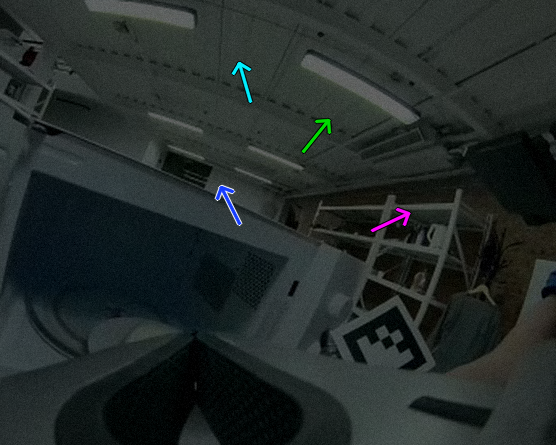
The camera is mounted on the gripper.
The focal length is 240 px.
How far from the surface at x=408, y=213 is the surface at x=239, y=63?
2.74 metres.
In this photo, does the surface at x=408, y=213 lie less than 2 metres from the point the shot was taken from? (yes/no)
No.
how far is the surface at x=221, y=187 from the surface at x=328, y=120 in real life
2.26 metres.
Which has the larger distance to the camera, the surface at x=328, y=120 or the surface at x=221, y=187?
The surface at x=221, y=187.
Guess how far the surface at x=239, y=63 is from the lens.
2.78 metres.
